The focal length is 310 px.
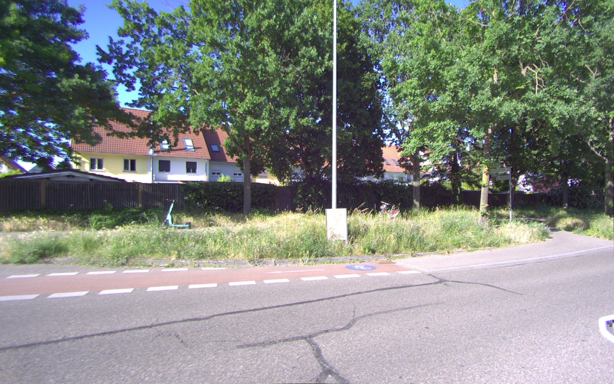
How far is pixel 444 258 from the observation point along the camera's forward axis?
26.6 feet

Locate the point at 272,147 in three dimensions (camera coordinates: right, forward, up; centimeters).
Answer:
(-269, 2294, 328)

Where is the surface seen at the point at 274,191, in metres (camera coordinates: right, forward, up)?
(-2.27, 20.62, 0.15)

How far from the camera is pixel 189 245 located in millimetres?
7957

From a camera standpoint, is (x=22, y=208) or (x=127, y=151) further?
(x=127, y=151)

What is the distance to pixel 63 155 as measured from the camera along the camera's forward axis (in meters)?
19.0

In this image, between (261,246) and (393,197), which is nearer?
(261,246)

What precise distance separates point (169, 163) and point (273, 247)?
29.2 m

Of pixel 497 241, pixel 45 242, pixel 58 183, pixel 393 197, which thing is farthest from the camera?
pixel 393 197

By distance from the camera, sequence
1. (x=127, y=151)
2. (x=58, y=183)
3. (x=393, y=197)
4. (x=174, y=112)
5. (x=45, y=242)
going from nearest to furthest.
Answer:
(x=45, y=242)
(x=174, y=112)
(x=58, y=183)
(x=393, y=197)
(x=127, y=151)

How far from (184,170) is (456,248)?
31.2 m

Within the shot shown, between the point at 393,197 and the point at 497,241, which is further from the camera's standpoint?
the point at 393,197

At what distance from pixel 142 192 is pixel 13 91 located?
6513mm

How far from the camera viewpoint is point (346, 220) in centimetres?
991

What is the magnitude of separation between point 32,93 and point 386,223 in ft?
41.3

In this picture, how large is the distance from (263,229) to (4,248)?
6489 millimetres

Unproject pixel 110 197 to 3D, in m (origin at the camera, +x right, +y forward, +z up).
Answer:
(-10.20, 16.17, -0.15)

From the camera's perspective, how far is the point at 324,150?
55.6 feet

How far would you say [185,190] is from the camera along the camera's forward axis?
1792 centimetres

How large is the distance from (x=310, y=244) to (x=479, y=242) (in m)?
5.88

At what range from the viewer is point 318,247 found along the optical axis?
27.2 ft

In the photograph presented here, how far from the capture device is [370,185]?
24.9 meters

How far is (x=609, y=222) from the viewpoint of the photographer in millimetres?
13563
